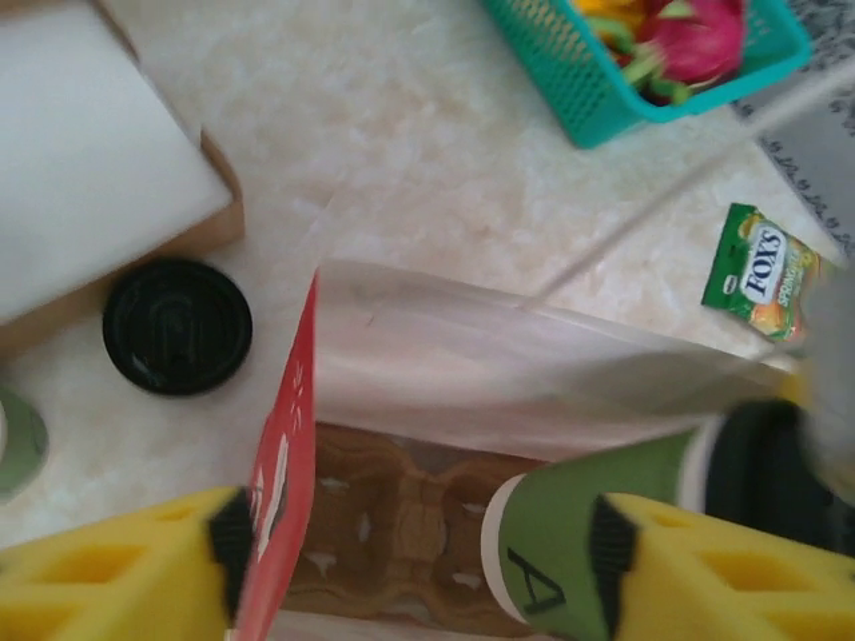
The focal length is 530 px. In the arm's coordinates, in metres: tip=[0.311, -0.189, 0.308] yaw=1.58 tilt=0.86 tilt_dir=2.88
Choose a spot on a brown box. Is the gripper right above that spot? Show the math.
Brown box: pixel (221, 227)
Spot straight below the gripper: (295, 521)
Gap right in the image ≈ -0.071 m
Gap up in the image ≈ 0.193 m
Image right, in the arm's axes = (cos(yaw), sin(yaw)) = (cos(1.58), sin(1.58)) = (-0.009, 1.000)
Image up, in the arm's axes = (-sin(yaw), cos(yaw)) = (-1.000, -0.009)
Move = gap right * image right + gap up * image up = -0.071 * (-0.009, 1.000) + 0.193 * (-1.000, -0.009) = (-0.192, -0.073) m
New position = tip + move = (0.311, -0.189) + (-0.192, -0.073) = (0.119, -0.262) m
Length of the move = sqrt((-0.192)^2 + (-0.073)^2) = 0.205 m
Lined up (within 0.02 m)? 0.205 >= 0.02, so no
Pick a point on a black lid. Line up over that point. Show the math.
Black lid: pixel (177, 317)
Spot straight below the gripper: (295, 521)
Gap right in the image ≈ -0.091 m
Gap up in the image ≈ 0.127 m
Image right, in the arm's axes = (cos(yaw), sin(yaw)) = (cos(1.58), sin(1.58)) = (-0.009, 1.000)
Image up, in the arm's axes = (-sin(yaw), cos(yaw)) = (-1.000, -0.009)
Move = gap right * image right + gap up * image up = -0.091 * (-0.009, 1.000) + 0.127 * (-1.000, -0.009) = (-0.126, -0.092) m
New position = tip + move = (0.311, -0.189) + (-0.126, -0.092) = (0.185, -0.281) m
Length of the move = sqrt((-0.126)^2 + (-0.092)^2) = 0.156 m
Lined up before moving (within 0.02 m)? 0.156 >= 0.02, so no
